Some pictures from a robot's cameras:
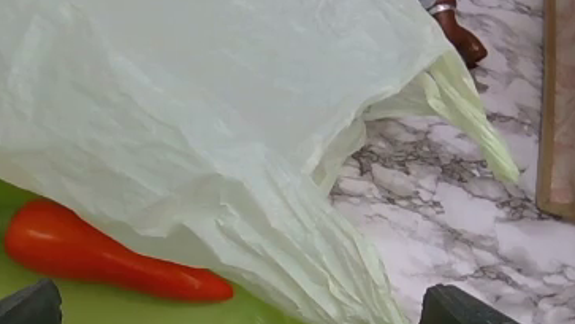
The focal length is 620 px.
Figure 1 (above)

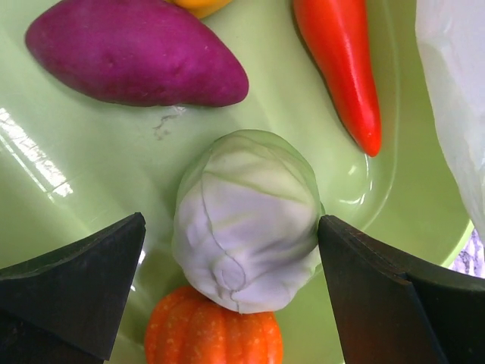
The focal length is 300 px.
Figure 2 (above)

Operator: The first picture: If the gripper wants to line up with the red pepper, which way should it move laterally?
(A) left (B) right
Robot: A
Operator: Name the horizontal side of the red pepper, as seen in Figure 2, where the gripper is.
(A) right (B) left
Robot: B
